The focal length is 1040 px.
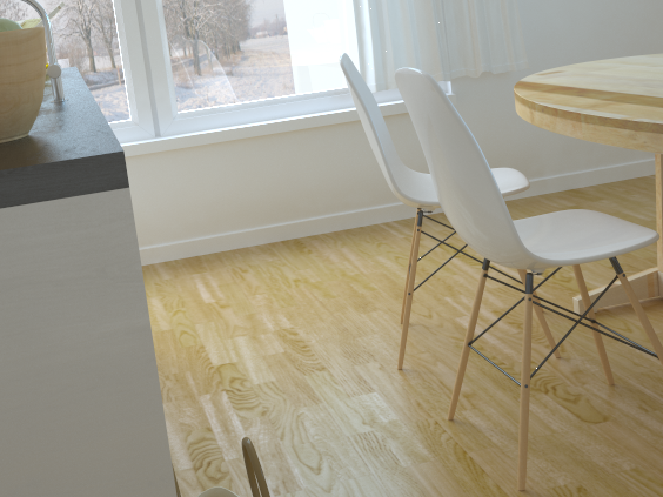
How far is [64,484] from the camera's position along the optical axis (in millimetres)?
1149

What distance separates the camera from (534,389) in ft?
9.14

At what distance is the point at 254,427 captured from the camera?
2751mm

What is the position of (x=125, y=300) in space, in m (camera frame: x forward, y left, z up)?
(1.12, 0.22, -0.06)

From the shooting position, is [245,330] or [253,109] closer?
[245,330]

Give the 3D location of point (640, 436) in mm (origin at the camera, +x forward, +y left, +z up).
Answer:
(2462, -698, -422)

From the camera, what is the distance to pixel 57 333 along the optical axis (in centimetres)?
111

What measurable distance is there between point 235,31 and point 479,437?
2.59 metres

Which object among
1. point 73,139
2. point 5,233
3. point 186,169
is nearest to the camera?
point 5,233

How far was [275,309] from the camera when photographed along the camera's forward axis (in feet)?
12.2

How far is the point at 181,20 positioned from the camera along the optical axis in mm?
4502

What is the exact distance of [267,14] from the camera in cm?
460

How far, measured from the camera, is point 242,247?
4.69 metres

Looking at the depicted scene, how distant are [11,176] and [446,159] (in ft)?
4.30

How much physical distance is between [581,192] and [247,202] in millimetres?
1581

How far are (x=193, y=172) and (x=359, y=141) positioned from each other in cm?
77

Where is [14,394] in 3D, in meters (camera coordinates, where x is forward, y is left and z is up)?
(1.11, 0.34, -0.16)

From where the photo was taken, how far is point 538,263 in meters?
2.19

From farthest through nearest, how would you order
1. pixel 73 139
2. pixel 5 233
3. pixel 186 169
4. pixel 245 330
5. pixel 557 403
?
1. pixel 186 169
2. pixel 245 330
3. pixel 557 403
4. pixel 73 139
5. pixel 5 233

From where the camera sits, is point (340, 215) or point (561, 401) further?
point (340, 215)

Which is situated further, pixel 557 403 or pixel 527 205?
pixel 527 205

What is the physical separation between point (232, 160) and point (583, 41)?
176 cm

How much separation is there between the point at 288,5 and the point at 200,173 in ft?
2.81
